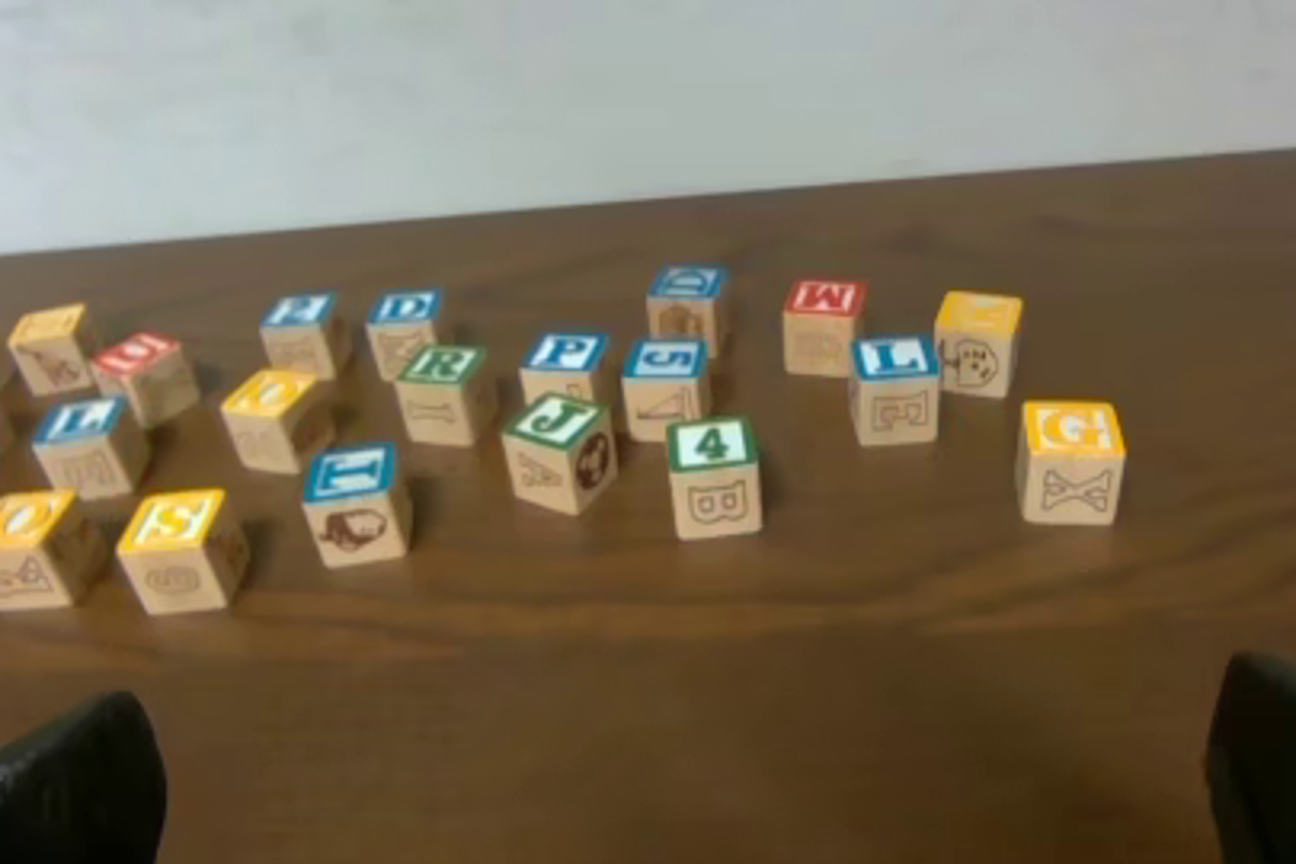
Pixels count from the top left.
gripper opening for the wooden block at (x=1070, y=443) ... 3.3 centimeters
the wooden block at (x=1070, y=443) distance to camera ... 34.1 centimeters
